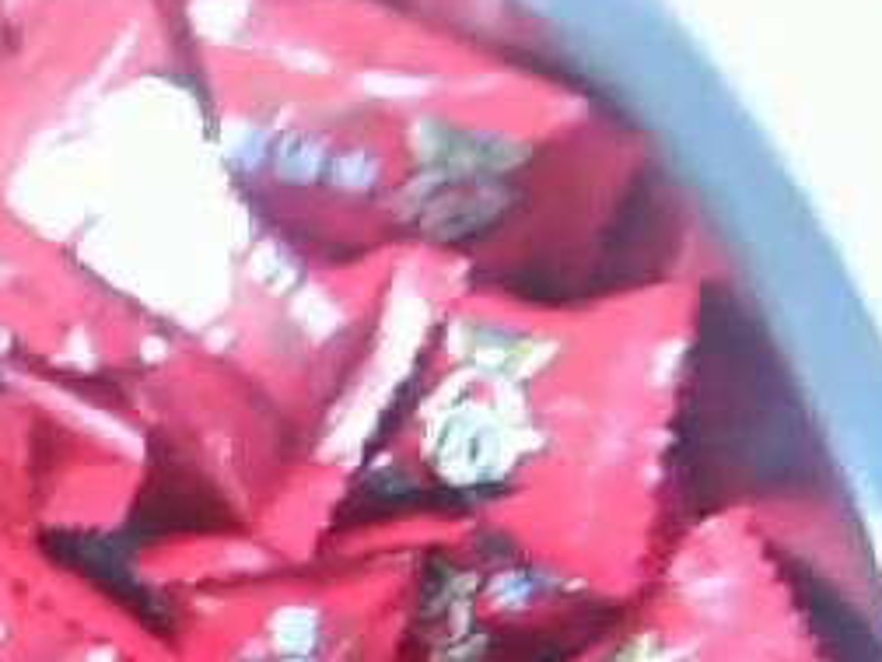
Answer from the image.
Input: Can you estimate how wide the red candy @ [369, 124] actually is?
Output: 2.1 centimeters
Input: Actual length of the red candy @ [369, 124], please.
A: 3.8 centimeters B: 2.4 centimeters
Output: A: 3.8 centimeters
